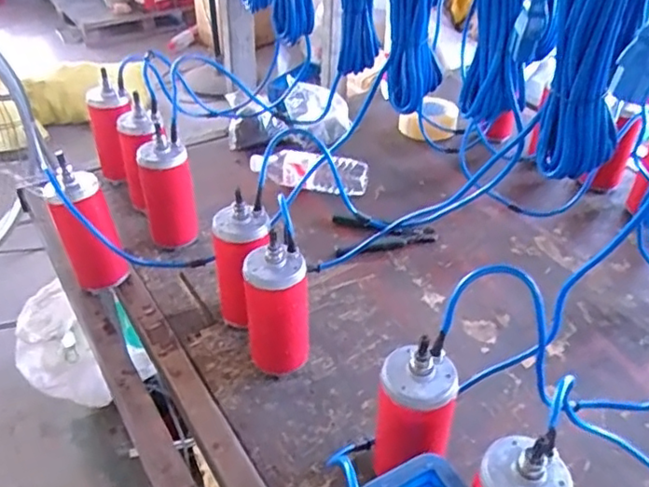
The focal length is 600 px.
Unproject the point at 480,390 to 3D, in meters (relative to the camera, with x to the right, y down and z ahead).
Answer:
(0.200, 0.188, 0.771)

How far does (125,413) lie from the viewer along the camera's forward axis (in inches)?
30.05

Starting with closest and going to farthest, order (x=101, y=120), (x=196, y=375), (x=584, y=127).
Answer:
(x=584, y=127) → (x=196, y=375) → (x=101, y=120)

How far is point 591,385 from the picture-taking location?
78.4 cm

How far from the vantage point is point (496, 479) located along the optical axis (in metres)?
0.50

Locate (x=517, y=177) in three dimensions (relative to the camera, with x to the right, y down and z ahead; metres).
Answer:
(0.365, -0.125, 1.145)

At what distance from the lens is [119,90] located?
3.310ft

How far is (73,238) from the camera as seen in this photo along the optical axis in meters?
0.85

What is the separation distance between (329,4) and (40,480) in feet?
4.27

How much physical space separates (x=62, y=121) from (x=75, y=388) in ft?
4.50

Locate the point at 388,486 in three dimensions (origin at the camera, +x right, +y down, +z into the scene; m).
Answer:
(0.056, 0.213, 0.528)

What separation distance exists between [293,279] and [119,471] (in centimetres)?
107.5

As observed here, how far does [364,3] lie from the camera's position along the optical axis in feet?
2.51

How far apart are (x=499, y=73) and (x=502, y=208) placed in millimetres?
499

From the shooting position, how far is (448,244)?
3.308ft

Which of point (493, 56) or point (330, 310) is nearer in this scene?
point (493, 56)

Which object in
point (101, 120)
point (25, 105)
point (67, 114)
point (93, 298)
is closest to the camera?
point (93, 298)

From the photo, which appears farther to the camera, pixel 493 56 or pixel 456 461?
pixel 456 461

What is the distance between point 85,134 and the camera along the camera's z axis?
7.846 feet

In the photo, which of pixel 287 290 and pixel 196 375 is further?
pixel 196 375

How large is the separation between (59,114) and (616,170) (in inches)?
85.41

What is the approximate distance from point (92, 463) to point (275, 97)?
1035 mm

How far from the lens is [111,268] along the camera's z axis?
2.889ft
